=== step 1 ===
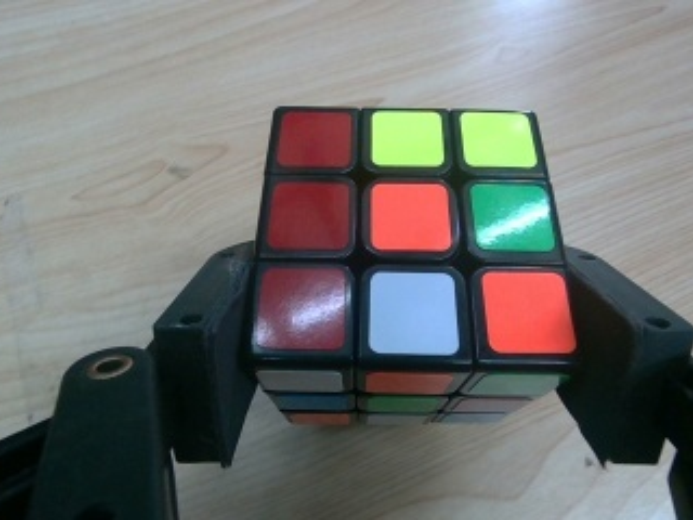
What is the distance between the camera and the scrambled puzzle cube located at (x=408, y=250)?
About 3.5 inches.
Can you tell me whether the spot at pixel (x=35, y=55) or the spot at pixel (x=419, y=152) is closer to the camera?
The spot at pixel (x=419, y=152).
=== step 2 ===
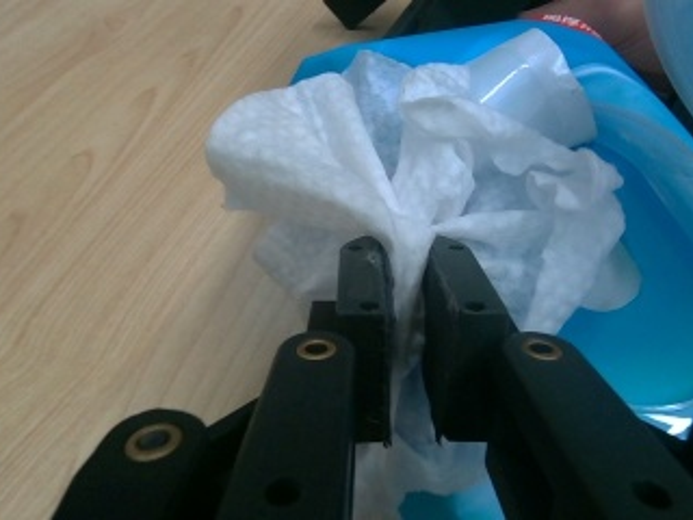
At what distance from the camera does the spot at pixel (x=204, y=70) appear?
About 10.2 inches.
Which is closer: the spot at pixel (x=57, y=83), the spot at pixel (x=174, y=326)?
The spot at pixel (x=174, y=326).
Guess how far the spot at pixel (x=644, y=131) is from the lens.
About 5.1 inches.
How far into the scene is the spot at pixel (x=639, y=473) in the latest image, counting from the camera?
About 1.8 inches.
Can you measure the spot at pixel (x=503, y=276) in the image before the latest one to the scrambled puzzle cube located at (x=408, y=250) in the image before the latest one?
About 0.7 inches.
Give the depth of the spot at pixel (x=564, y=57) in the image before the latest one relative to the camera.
About 9.0 inches.
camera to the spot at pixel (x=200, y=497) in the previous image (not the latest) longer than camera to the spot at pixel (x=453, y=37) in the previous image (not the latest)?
No.
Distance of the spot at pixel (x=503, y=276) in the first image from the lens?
About 3.4 inches.
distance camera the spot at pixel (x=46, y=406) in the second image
About 6.6 inches.
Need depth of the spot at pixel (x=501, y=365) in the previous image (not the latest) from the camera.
About 3.1 inches.
